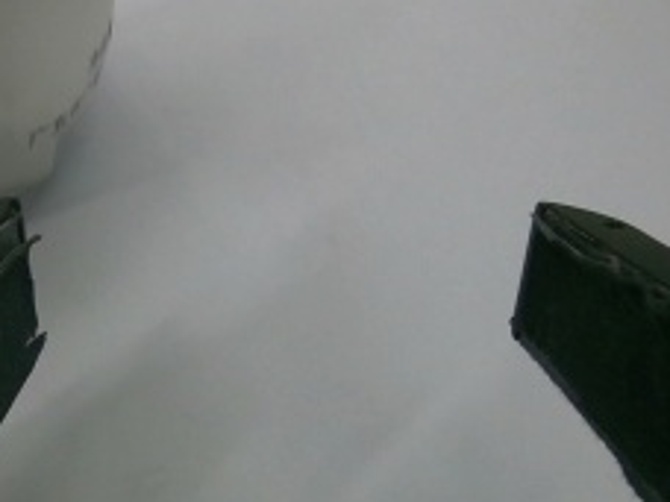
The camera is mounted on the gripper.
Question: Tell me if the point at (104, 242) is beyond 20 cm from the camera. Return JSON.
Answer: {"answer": false}

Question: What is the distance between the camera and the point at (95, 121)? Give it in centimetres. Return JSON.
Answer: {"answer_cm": 16.3}

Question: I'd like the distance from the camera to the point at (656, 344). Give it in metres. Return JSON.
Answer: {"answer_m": 0.082}

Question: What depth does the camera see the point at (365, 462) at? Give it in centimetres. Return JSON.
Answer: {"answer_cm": 13.9}

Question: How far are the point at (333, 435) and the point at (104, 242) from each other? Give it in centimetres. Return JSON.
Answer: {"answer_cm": 6.9}

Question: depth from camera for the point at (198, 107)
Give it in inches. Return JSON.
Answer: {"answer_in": 7.0}

